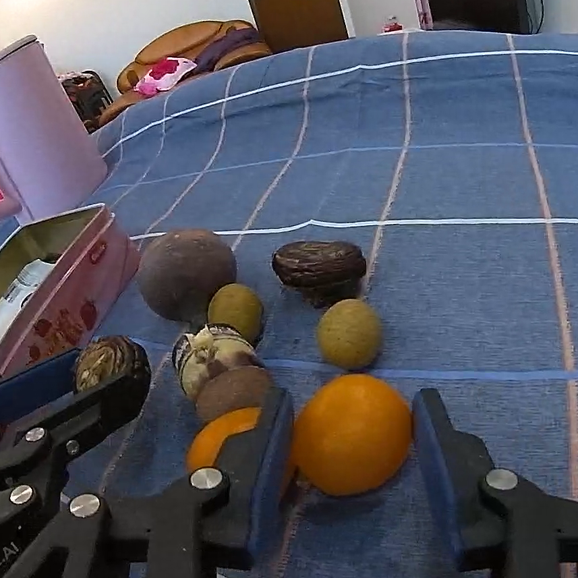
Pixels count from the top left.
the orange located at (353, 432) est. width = 3.3 cm.
